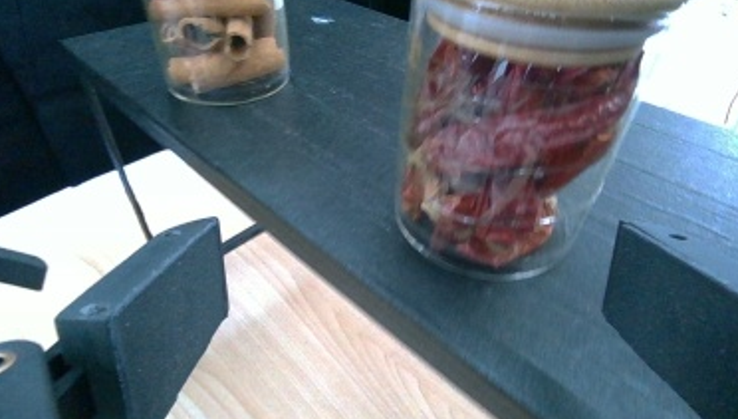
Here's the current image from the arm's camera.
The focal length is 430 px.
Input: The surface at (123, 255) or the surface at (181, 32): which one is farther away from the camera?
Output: The surface at (123, 255)
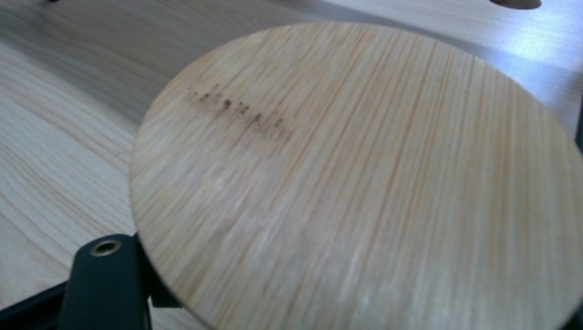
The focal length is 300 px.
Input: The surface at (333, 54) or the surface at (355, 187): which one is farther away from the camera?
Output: The surface at (333, 54)
